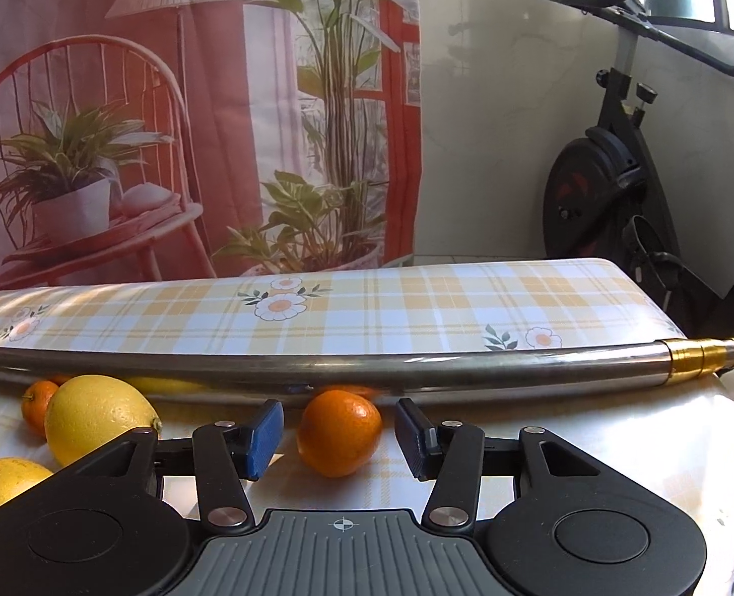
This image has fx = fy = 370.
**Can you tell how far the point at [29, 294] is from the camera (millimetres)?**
304 mm

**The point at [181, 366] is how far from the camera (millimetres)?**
176 mm

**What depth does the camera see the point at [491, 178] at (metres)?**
1.159 m

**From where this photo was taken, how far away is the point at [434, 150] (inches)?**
43.9 in

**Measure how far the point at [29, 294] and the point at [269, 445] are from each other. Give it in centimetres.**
41.2 cm

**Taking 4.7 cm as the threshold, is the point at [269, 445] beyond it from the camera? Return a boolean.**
true

